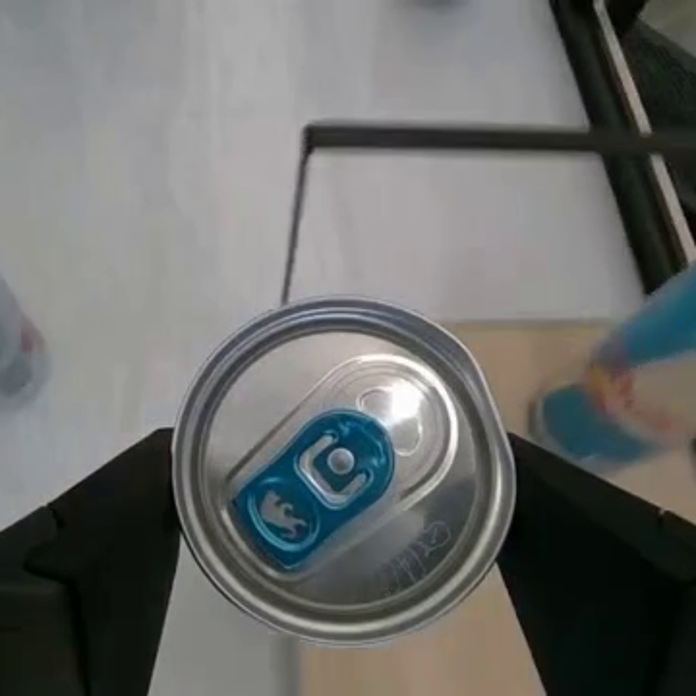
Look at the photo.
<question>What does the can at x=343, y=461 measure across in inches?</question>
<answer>1.9 inches</answer>
